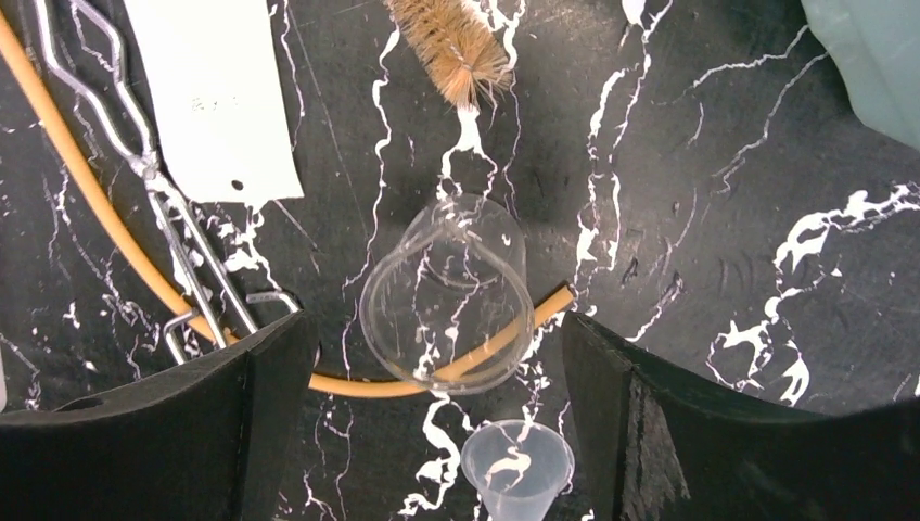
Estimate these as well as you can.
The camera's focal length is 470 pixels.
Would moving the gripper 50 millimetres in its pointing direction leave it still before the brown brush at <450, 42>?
Yes
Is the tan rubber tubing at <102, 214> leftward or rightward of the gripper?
The lateral correction needed for the tan rubber tubing at <102, 214> is to the left.
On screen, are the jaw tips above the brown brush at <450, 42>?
No.
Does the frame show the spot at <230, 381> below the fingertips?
Yes.
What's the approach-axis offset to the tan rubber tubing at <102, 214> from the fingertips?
The approach depth from the fingertips to the tan rubber tubing at <102, 214> is about 83 millimetres.
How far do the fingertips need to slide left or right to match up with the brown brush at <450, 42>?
The side offset from the fingertips to the brown brush at <450, 42> works out to 5 millimetres right.
